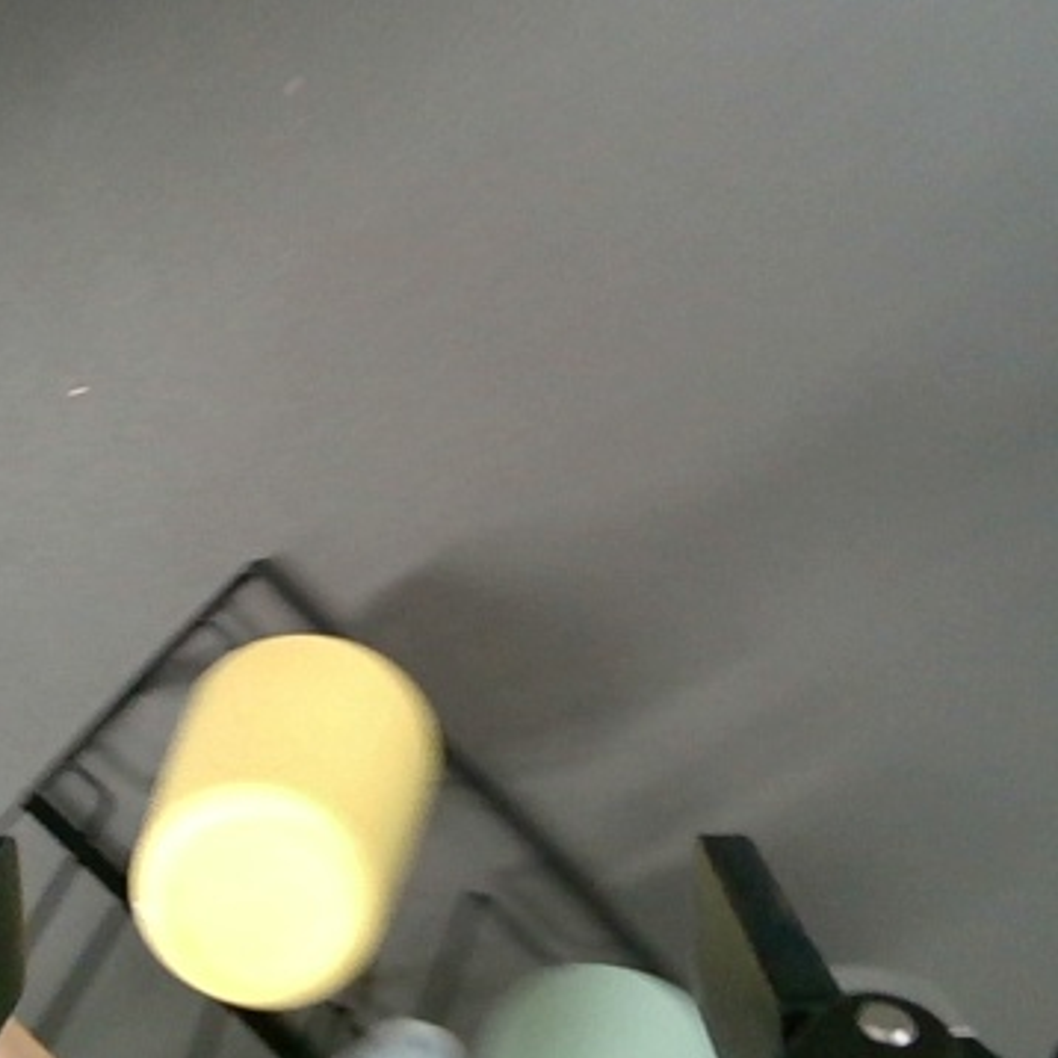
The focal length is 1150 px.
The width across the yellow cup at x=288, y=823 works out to 6.4 centimetres.
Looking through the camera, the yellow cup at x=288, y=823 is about 25.6 centimetres away.
